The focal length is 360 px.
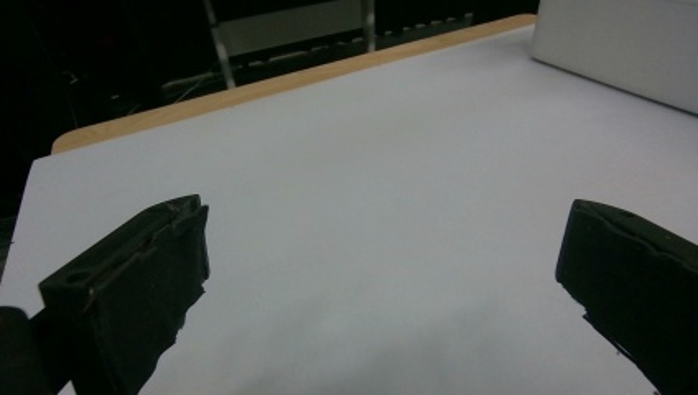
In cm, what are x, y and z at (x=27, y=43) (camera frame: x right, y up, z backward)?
(-93.6, 45.0, -103.7)

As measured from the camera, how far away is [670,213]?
248 millimetres

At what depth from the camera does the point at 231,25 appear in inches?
60.62

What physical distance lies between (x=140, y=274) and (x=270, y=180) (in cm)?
23.8

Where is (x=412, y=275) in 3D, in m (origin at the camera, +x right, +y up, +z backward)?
(0.040, -0.048, -0.220)

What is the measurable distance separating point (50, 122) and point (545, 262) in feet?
4.840

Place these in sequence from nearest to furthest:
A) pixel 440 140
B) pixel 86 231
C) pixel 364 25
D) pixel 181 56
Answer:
1. pixel 86 231
2. pixel 440 140
3. pixel 364 25
4. pixel 181 56

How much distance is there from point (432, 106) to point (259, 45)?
4.883ft

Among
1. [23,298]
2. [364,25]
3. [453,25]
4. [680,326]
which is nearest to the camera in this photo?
[680,326]

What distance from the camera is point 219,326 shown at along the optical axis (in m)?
0.200

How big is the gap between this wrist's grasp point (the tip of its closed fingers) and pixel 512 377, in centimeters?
12.2

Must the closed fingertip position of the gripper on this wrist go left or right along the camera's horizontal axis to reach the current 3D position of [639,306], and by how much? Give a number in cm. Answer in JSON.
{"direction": "right", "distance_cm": 4.7}

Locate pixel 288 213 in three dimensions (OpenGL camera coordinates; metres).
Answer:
(-0.044, -0.012, -0.268)

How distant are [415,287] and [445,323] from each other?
27mm

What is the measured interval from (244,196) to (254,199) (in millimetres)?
10

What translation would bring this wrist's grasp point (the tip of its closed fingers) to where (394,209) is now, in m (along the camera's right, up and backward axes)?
(0.024, -0.003, -0.153)

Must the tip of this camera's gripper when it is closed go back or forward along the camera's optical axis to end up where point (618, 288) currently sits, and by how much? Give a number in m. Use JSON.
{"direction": "back", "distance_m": 0.039}

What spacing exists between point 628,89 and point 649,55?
3.7cm

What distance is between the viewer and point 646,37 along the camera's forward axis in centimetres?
34.2

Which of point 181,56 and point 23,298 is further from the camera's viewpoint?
point 181,56

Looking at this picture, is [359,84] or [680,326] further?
[359,84]

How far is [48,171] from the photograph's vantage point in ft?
1.072

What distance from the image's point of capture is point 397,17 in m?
2.343

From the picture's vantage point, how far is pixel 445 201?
0.268m

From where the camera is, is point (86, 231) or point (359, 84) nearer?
point (86, 231)

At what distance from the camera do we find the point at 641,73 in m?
0.356

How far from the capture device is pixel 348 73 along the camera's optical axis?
1.637ft
